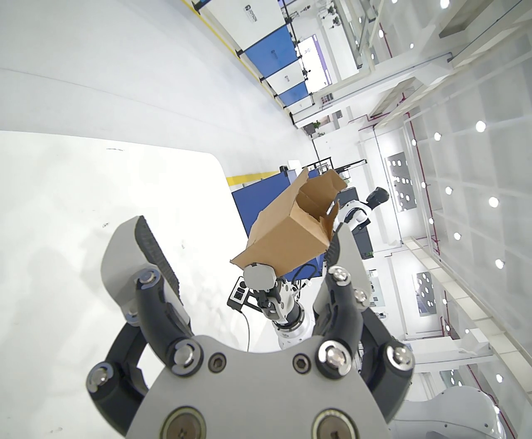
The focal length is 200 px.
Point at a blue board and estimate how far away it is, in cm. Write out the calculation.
Pixel: (274, 52)
Opposite edges: (254, 65), (291, 41)
Apparent span = sqrt((291 - 254)^2 + (65 - 41)^2) = 44 px
True span ≈ 86.5 cm
Distance = focal length * true span / apparent span = 200 * 86.5 / 44 = 393.2 cm
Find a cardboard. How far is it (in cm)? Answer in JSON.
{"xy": [292, 230], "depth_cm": 26.3}
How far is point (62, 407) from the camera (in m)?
0.198
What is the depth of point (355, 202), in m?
2.365
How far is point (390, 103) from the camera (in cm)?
677.1
